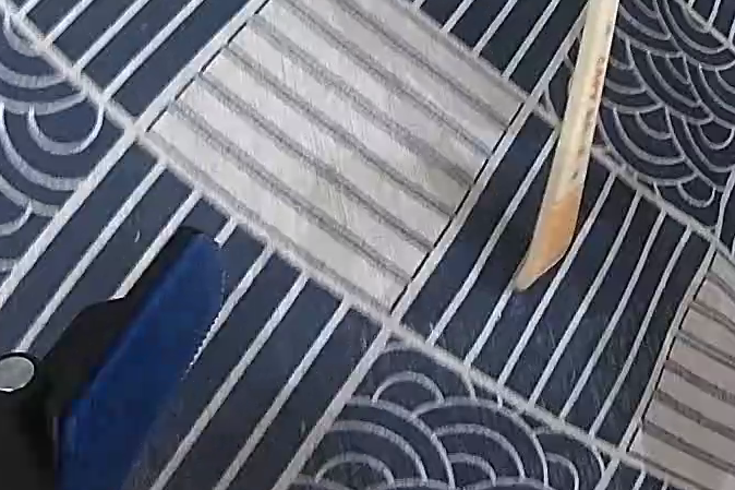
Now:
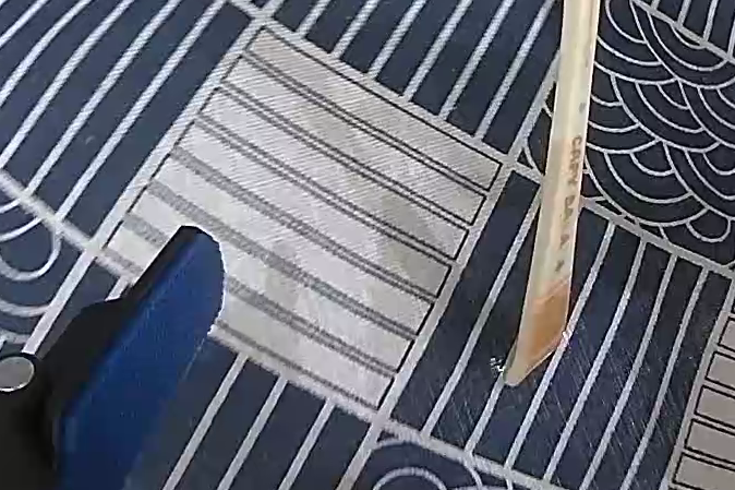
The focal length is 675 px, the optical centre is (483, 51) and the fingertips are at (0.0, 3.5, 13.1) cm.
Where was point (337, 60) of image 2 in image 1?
out of view
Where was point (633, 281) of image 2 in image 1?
[625, 228]
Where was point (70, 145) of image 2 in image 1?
[124, 29]
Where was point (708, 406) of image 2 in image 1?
[679, 355]
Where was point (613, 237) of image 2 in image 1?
[613, 186]
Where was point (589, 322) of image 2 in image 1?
[584, 260]
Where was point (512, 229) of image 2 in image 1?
[527, 163]
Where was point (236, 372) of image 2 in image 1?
[262, 263]
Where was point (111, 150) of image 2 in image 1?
[165, 38]
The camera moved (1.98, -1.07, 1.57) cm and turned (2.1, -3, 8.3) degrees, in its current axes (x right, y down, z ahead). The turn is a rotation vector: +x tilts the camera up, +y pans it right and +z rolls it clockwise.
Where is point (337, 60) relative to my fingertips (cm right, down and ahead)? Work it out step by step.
Same point in image 1: out of view, so can't triangulate
Estimated depth ≈ 18.0 cm
Right of the camera = (x − centre x) × depth / focal length = (337 − 483) × 18.0 / 675 = -3.9 cm
Down from the camera = (y − centre y) × depth / focal length = (60 − 51) × 18.0 / 675 = 0.2 cm
Offset = (right, down, depth) − fingertips = (-3.9, 0.2, 18.0) − (0.0, 3.5, 13.1) = (-3.9, -3.3, 4.9) cm
Between the fingers? no
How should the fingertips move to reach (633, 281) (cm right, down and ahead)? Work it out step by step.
Same point in image 1: (625, 228)
Lens distortion: noticeable, but triangulation still works here
Without the rotation = (625, 228) rotated by (-2.1, 3, -8.3) degrees = (690, 232)
Parallax in x = 690 − 633 = 57 px
Pixels from centre = 690 − 483 = 207 px
Depth = (focal length × move right − pixels from centre × move ahead) / parallax = (675 × 1.98 − 207 × 1.57) / 57 = (1336.5 − 324.99) / 57 = 1011.51 / 57 = 17.7 cm
Right of the camera ≈ 4.2 cm
Down from the camera ≈ 6.3 cm
Offset = (right, down, depth) − fingertips = (4.2, 6.3, 17.7) − (0.0, 3.5, 13.1) = (4.2, 2.8, 4.6) cm
Between the fingers? no
